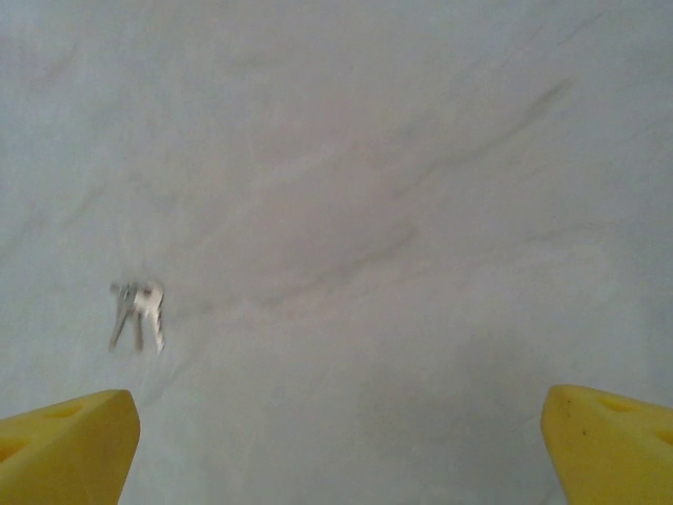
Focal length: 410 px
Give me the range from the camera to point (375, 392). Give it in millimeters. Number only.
191

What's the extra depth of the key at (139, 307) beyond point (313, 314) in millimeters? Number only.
38

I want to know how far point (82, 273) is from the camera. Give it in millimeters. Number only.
271

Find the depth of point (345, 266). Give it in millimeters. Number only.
210

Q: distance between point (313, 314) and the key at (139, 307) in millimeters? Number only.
114

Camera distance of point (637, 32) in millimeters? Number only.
188

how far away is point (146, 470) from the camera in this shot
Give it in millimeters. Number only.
222

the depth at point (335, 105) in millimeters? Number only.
234

